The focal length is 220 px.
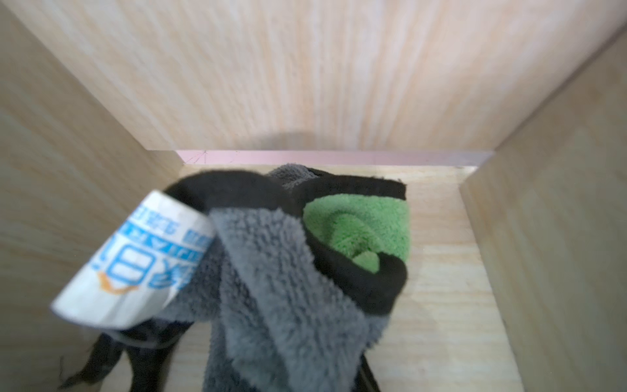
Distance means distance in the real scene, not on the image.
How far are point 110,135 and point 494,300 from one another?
220 mm

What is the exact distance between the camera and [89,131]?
0.106 metres

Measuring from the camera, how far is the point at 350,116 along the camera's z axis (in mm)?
106

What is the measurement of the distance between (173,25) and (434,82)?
0.097m

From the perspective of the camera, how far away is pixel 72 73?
94 millimetres

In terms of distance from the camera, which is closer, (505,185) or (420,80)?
(420,80)

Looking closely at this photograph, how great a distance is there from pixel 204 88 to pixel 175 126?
3.6 centimetres

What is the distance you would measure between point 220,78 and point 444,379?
159mm

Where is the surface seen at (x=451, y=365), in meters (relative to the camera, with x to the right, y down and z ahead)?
(0.066, 0.076, 0.103)

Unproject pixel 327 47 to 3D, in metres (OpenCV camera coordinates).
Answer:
(0.006, -0.048, 0.077)

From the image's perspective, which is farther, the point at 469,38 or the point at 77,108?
the point at 77,108

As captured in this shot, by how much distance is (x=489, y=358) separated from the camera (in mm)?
105

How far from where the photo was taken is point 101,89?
101mm

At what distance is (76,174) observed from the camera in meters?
0.103

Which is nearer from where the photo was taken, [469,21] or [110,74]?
[469,21]

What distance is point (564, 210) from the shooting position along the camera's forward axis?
0.088 metres

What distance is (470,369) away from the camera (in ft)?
0.336

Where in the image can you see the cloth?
(278, 271)
